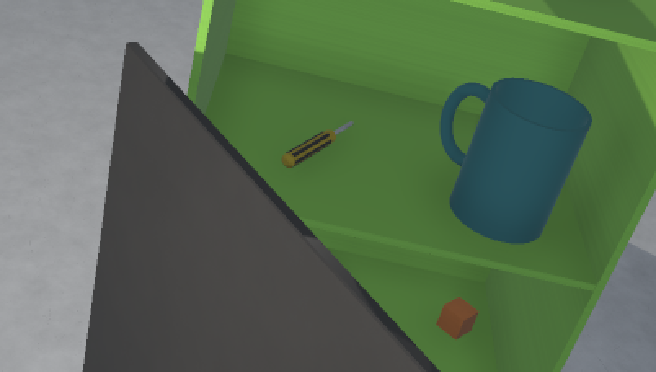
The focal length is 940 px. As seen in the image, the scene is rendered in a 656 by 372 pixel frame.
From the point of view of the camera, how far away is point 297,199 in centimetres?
65.9

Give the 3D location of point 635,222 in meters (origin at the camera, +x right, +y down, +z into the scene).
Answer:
(0.207, 0.025, 0.630)

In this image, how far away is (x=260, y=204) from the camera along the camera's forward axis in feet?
1.55

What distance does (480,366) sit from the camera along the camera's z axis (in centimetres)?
83.7

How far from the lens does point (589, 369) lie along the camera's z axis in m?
1.17

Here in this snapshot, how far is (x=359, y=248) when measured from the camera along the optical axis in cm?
92.9

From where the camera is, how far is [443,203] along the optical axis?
70.2 centimetres

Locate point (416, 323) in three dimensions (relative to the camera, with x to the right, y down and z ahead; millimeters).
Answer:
(82, 127, 865)

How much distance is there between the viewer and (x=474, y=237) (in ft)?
2.21

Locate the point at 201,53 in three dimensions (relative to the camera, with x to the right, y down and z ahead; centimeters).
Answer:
(-7.8, -8.2, 58.0)

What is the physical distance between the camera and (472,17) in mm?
794

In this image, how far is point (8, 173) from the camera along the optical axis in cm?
229.5
